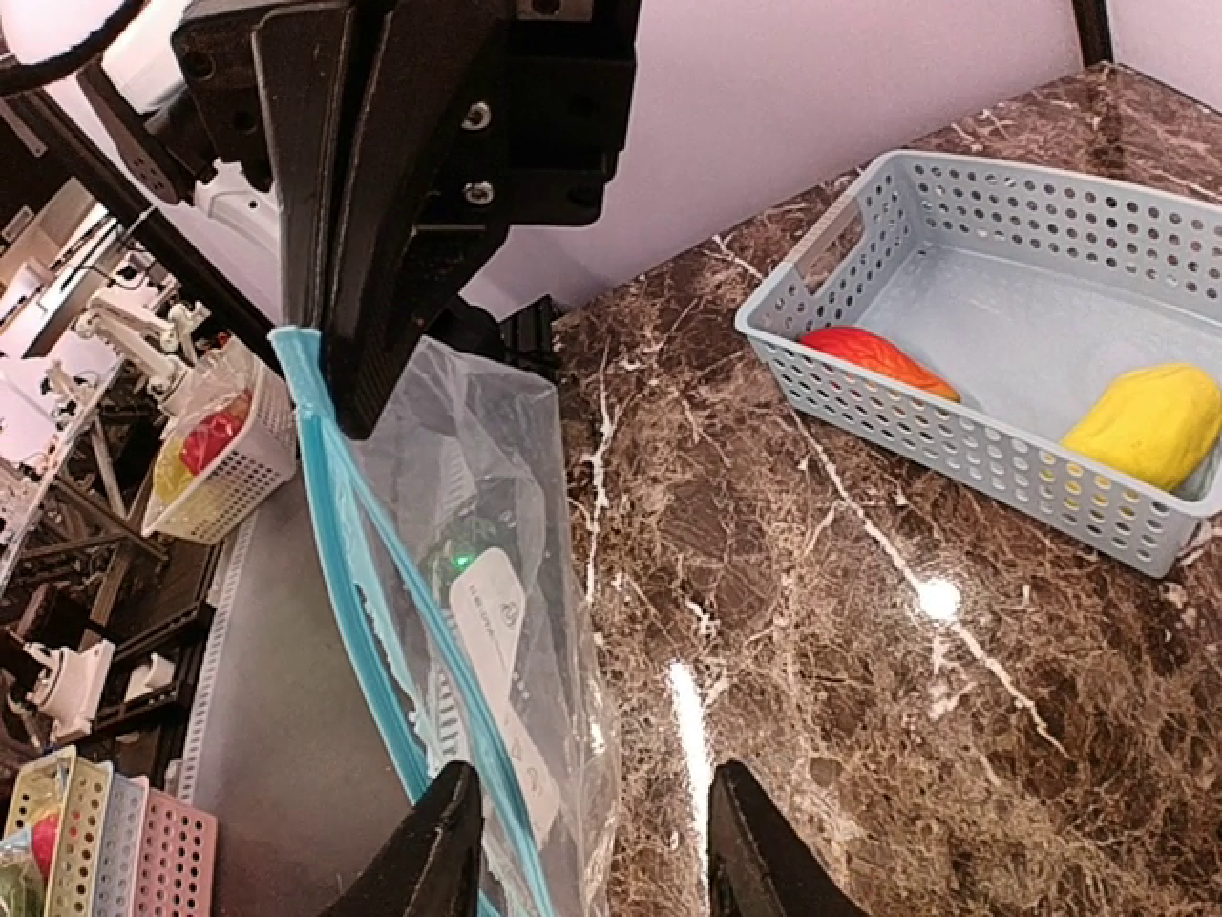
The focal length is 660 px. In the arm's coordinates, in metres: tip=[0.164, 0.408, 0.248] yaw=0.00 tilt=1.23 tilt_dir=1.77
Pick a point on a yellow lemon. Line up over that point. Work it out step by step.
Yellow lemon: pixel (1152, 428)
Spot straight below the gripper: (845, 872)
Error right in the picture ≈ 0.202 m
Error up in the picture ≈ 0.142 m
Picture right, in the arm's axes = (cos(yaw), sin(yaw)) = (cos(0.00), sin(0.00)) = (1.000, 0.000)
Picture up, in the arm's axes = (-sin(yaw), cos(yaw)) = (0.000, 1.000)
Move = error right · picture right + error up · picture up = 0.202 · (1.000, 0.000) + 0.142 · (0.000, 1.000) = (0.202, 0.142) m
New position = tip + move = (0.164, 0.408) + (0.202, 0.142) = (0.366, 0.550) m
Distance to move = √(0.202² + 0.142²) = 0.247 m
Lined up already (within 0.02 m)? 0.247 ≥ 0.02, so no
